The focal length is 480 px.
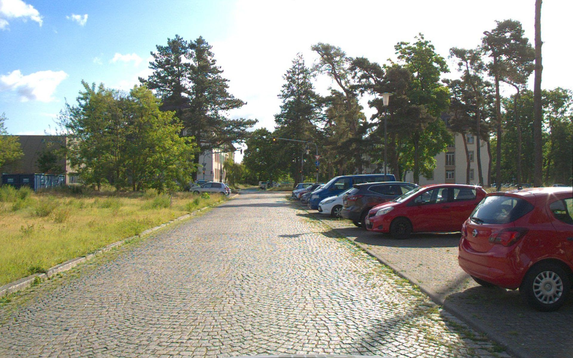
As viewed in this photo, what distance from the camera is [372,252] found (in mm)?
11037

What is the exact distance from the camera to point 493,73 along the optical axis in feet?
161

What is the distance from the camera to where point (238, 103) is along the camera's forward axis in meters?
69.4

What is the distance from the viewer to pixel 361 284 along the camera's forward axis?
7.55 m

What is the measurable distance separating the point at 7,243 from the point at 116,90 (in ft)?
119

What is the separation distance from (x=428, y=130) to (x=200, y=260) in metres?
53.0

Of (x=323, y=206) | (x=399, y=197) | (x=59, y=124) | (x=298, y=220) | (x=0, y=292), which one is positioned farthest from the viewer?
(x=59, y=124)

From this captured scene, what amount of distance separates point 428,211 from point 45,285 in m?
9.84

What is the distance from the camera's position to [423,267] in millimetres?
9177

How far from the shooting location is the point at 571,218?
7008 millimetres

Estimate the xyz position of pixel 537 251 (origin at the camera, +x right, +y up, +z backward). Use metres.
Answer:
(3.06, -0.90, -5.99)

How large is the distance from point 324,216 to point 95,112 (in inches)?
1244

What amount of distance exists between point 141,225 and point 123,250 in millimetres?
3544

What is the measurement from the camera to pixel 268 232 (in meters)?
14.9

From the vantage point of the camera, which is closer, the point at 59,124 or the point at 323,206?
the point at 323,206

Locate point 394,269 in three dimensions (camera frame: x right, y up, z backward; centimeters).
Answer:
(191, -166, -896)

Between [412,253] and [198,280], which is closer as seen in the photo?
[198,280]

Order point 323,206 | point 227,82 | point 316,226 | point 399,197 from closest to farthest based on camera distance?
point 399,197 → point 316,226 → point 323,206 → point 227,82

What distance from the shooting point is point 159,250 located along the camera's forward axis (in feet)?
37.2

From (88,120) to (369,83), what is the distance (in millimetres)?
28767

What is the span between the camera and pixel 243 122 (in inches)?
2718

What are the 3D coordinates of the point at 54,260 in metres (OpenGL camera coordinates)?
(-4.42, -1.51, -9.00)

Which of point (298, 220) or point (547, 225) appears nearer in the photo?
point (547, 225)
